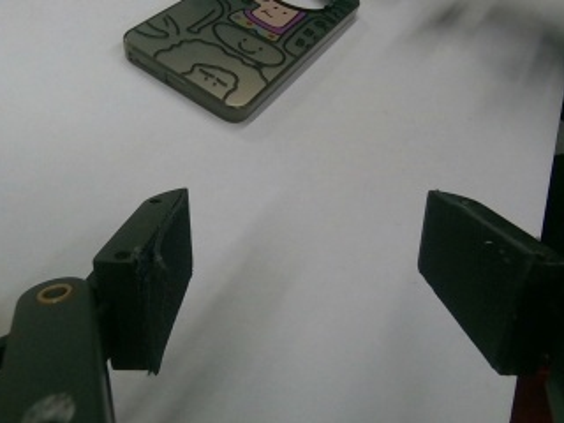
**Question:** Tell me the distance between the camera and pixel (360, 126). Use millimeters.
**Answer:** 220

**Question:** Estimate the camera's range to pixel (191, 182). Use millimeters.
**Answer:** 170

**Question:** Give me the range from the camera to pixel (249, 96). Use millimeters.
**Answer:** 194

**Question:** Which one is more distant from the lens: pixel (483, 20) or pixel (286, 134)?
**Answer:** pixel (483, 20)

**Question:** What's the camera depth reading for pixel (122, 32)? Use millimeters.
**Answer:** 213

**Question:** How far into the scene is pixel (362, 198), counting from the camera? Use millimeters.
**Answer:** 191

